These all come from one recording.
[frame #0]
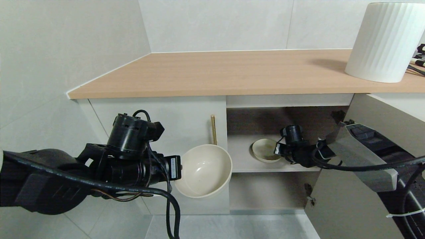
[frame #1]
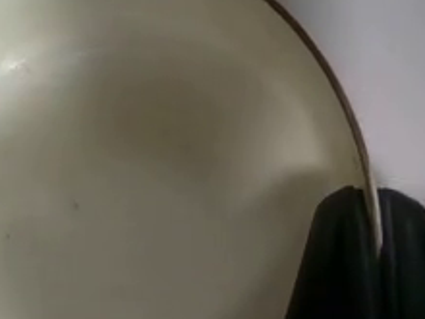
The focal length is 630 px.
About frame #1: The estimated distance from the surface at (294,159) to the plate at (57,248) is 7.5 centimetres.
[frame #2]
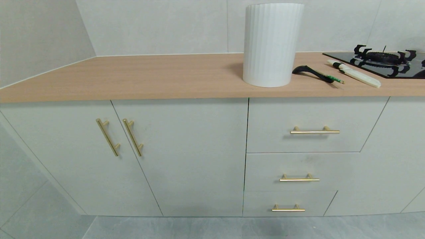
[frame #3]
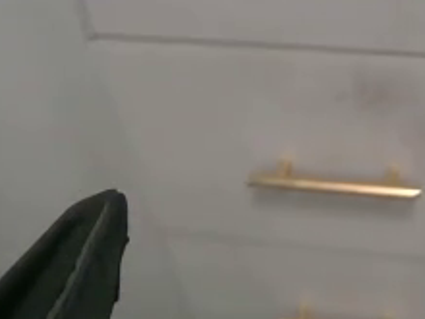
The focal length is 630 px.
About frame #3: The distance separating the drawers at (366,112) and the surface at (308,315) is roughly 29.7 centimetres.
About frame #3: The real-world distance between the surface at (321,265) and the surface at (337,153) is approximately 15.5 centimetres.
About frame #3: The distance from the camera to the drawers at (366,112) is 49.3 centimetres.
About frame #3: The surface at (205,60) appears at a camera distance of 51.5 centimetres.
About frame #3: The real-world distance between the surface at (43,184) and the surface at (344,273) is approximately 32.4 centimetres.
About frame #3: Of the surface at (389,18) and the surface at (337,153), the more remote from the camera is the surface at (337,153).
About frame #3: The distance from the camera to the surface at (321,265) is 63.7 centimetres.
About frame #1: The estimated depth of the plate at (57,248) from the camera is 19.1 centimetres.
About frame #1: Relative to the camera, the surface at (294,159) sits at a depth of 16.7 centimetres.
